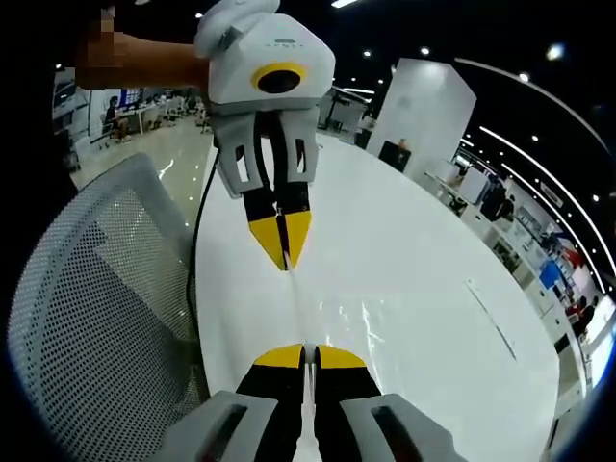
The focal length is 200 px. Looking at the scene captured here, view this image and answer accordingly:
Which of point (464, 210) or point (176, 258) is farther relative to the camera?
point (464, 210)

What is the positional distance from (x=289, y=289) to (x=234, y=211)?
0.202 metres

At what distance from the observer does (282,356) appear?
0.091 meters

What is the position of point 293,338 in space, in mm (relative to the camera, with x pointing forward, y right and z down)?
(220, -18, 108)

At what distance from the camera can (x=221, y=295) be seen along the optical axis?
0.773 ft

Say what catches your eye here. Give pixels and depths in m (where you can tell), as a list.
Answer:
- bag (351,318): 0.265 m
- white table (423,279): 0.380 m
- mesh chair (87,308)

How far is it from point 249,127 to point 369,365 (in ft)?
0.906

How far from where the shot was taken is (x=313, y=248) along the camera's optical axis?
35.7 centimetres

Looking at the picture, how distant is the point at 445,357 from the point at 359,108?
5078mm

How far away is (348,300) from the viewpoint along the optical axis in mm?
288

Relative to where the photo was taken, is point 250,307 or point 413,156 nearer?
point 250,307

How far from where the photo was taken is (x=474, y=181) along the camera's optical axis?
175.3cm

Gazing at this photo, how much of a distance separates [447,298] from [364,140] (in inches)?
138.31

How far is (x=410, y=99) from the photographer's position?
6.883 ft

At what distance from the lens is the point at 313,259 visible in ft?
1.102

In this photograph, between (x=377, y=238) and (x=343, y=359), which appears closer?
(x=343, y=359)

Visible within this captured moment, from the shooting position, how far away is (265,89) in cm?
8.9

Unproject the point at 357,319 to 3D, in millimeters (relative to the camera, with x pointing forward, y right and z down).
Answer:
(266, 69, 102)
